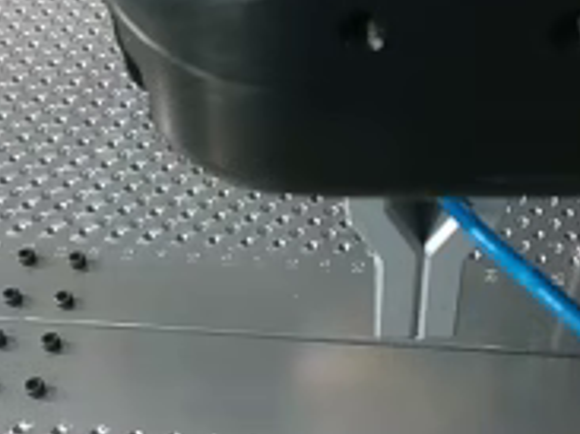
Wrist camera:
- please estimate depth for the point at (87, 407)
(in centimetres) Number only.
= 51.3
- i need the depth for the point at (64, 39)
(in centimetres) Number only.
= 73.5
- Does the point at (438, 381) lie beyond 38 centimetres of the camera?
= yes
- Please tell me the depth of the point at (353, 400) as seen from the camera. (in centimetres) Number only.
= 51.0
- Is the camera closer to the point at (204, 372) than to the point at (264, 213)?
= yes
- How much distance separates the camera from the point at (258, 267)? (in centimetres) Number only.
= 57.7
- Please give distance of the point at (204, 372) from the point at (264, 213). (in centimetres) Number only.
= 12.3
